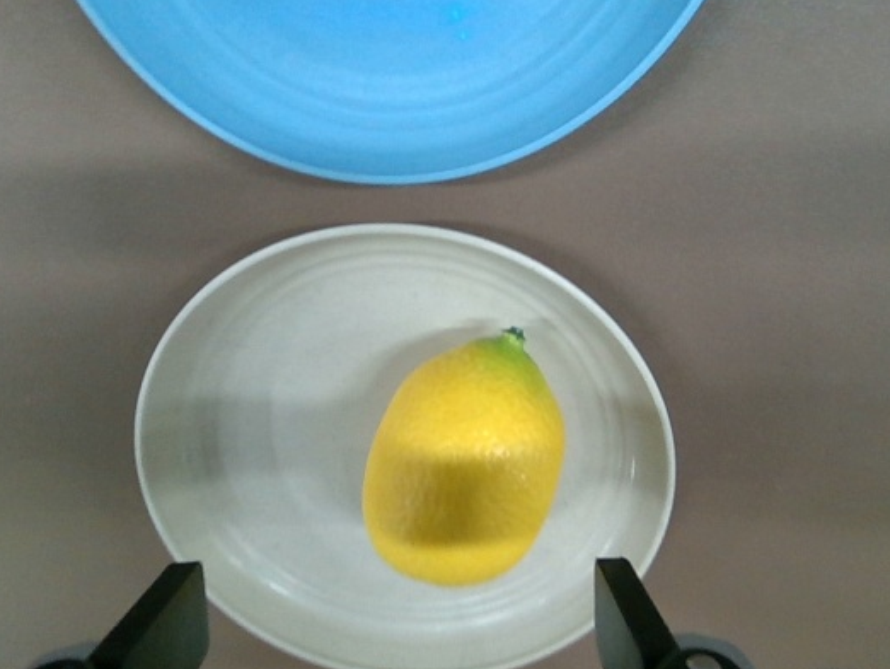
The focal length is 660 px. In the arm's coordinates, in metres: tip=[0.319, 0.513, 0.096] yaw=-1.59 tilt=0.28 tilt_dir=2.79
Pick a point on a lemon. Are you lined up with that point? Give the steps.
Lemon: at (466, 453)
Spot straight below the gripper: (420, 479)
Error right in the image ≈ 0.014 m
Error up in the image ≈ 0.008 m
Image right, in the arm's axes = (cos(yaw), sin(yaw)) = (cos(-1.59), sin(-1.59)) = (-0.019, -1.000)
Image up, in the arm's axes = (-sin(yaw), cos(yaw)) = (1.000, -0.019)
Move = error right * image right + error up * image up = 0.014 * (-0.019, -1.000) + 0.008 * (1.000, -0.019) = (0.008, -0.014) m
Goal = tip + move = (0.319, 0.513) + (0.008, -0.014) = (0.327, 0.499) m
Distance to move = sqrt(0.008^2 + (-0.014)^2) = 0.016 m
Lined up (within 0.02 m)? 0.016 < 0.02, so yes
